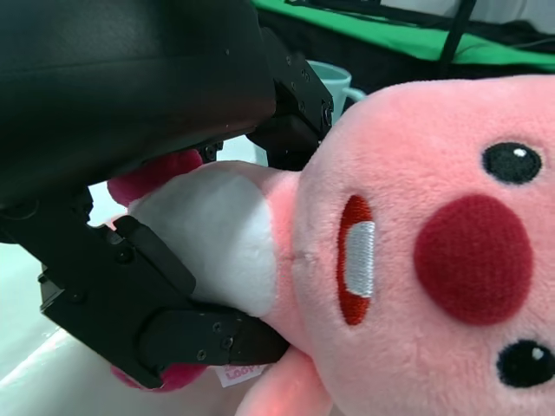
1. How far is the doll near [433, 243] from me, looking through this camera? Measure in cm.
The depth is 6.4 cm.
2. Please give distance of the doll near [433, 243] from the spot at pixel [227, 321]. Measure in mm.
Roughly 58 mm in a straight line.
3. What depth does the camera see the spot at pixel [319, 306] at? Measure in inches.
3.0 in from the camera.
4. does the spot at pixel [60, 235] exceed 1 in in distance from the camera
yep
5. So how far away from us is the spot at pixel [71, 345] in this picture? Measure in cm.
It's 16.3 cm away.
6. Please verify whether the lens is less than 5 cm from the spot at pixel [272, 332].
nope
